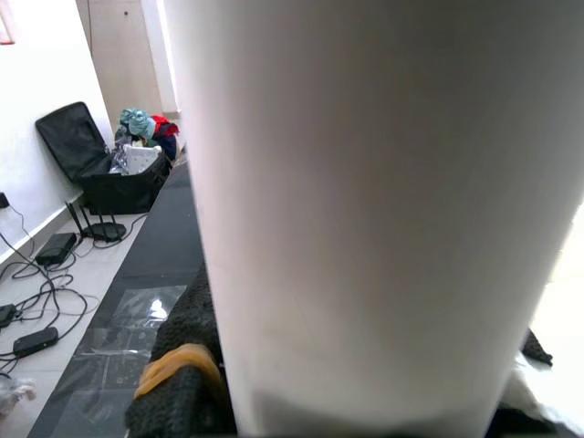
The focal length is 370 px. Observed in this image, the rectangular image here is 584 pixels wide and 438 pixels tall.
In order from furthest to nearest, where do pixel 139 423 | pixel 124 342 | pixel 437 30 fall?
pixel 124 342
pixel 139 423
pixel 437 30

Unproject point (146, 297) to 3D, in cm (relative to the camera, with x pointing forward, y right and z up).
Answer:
(31.0, -12.2, -7.1)

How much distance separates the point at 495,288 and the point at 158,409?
0.06m

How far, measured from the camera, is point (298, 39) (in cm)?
3.4

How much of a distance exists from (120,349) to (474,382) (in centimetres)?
26.9

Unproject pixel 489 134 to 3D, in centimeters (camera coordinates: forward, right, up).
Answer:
(3.5, 1.9, 0.8)

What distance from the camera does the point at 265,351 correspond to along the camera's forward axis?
0.172 ft

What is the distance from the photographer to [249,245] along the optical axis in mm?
45

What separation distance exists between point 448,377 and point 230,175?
0.04 metres

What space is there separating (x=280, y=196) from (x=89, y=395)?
25.6 cm

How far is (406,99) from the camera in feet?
0.11

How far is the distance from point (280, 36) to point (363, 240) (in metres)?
0.02

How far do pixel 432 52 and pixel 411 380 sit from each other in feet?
0.13

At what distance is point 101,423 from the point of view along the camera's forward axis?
216 millimetres

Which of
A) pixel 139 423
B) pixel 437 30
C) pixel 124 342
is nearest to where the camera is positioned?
pixel 437 30

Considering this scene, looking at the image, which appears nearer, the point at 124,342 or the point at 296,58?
the point at 296,58

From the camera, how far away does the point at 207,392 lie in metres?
0.07

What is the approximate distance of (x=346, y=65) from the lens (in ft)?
0.11

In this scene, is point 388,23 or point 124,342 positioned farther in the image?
point 124,342

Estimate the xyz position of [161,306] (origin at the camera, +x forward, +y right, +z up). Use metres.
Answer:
(0.300, -0.105, -0.076)

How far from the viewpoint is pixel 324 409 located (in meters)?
0.05

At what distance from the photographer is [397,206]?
0.04 meters

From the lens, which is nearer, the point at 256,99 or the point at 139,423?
the point at 256,99
